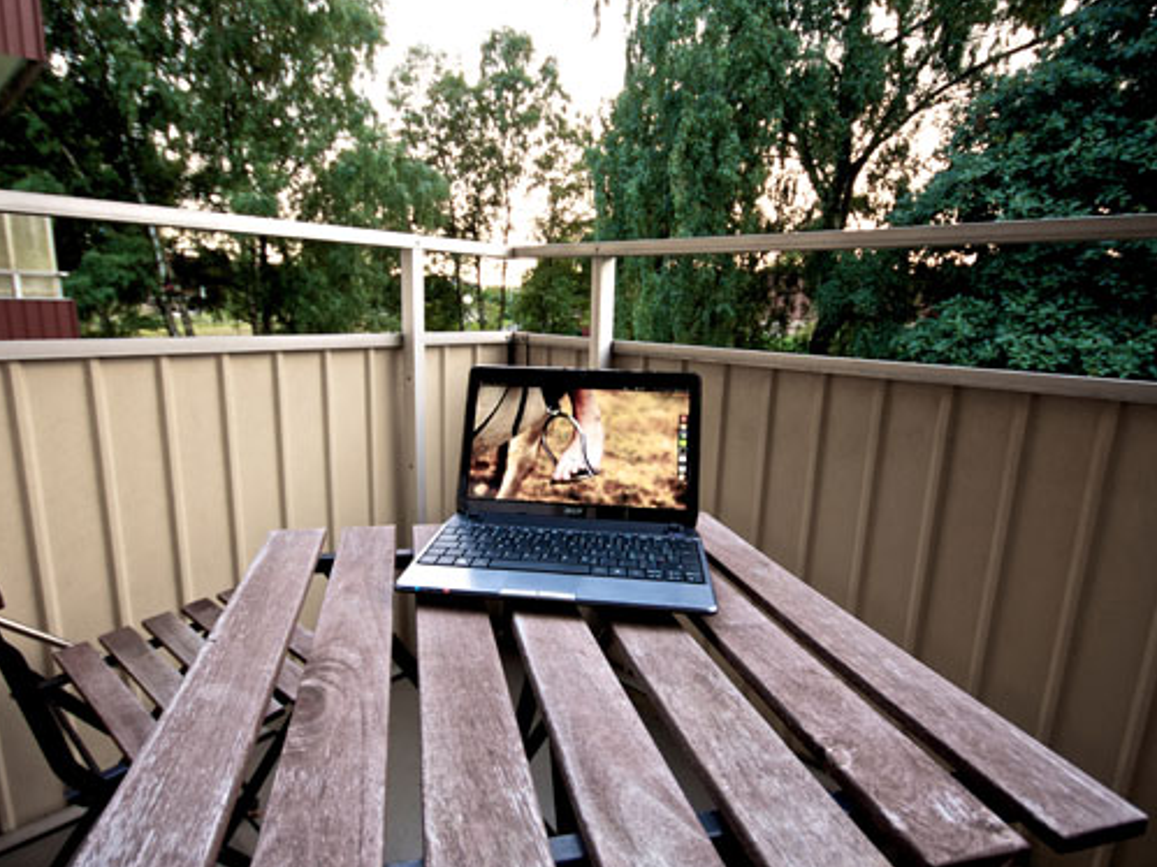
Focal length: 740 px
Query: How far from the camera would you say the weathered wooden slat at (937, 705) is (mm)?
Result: Somewhere near 540 mm.
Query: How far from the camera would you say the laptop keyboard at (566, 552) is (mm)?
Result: Somewhere near 722 mm.
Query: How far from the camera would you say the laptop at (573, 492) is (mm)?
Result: Somewhere near 806 mm.
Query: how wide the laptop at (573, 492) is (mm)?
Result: Maybe 262 mm.
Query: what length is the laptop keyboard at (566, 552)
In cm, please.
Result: 26.3 cm or so.
